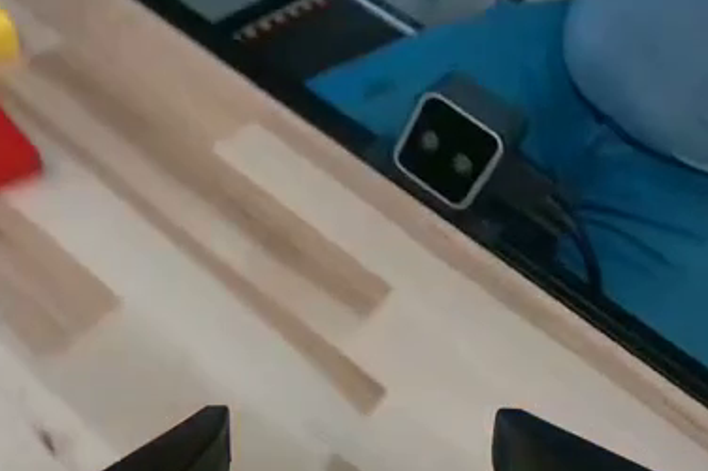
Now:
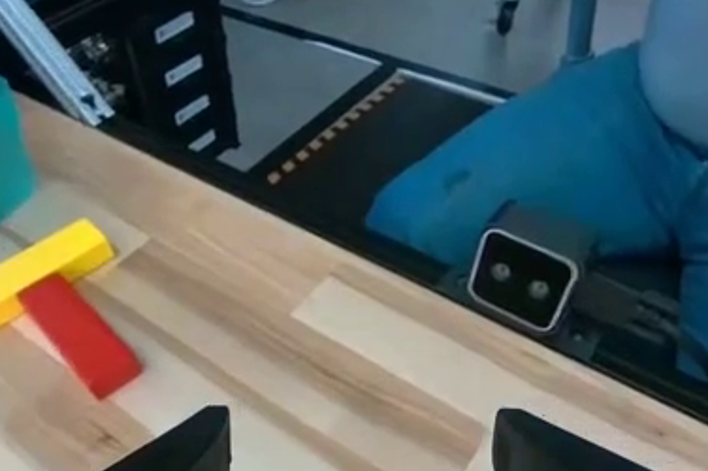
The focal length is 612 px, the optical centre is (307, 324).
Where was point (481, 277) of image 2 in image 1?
[409, 145]
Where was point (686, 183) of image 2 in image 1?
[582, 139]
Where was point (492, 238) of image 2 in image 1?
[430, 103]
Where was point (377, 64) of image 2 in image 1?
out of view
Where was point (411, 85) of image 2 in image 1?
[341, 0]
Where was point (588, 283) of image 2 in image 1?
[508, 165]
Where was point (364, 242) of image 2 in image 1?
[295, 97]
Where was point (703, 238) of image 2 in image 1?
[583, 193]
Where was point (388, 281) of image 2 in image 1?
[314, 138]
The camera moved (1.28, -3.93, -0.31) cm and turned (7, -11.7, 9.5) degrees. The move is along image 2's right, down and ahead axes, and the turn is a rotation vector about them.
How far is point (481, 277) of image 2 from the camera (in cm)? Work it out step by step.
In image 1: (409, 145)
Lens distortion: small
With the camera's turn undone = (409, 145) rotated by (-7, 11.7, -9.5) degrees = (512, 192)
Parallax in y = 192 - 277 = -85 px
Pixels from centre = 192 - 324 = -132 px
Depth = (focal length * move down - pixels from centre * move ahead) / parallax = (612 * (-3.93) - (-132) * (-0.31)) / (-85) = (-2405.16 - 40.92) / (-85) = -2446.08 / (-85) = 28.8 cm
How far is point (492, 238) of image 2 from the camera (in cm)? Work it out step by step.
In image 1: (430, 103)
Lens distortion: small
With the camera's turn undone = (430, 103) rotated by (-7, 11.7, -9.5) degrees = (525, 146)
Parallax in y = 146 - 238 = -92 px
Pixels from centre = 146 - 324 = -178 px
Depth = (focal length * move down - pixels from centre * move ahead) / parallax = (612 * (-3.93) - (-178) * (-0.31)) / (-92) = (-2405.16 - 55.18) / (-92) = -2460.34 / (-92) = 26.7 cm
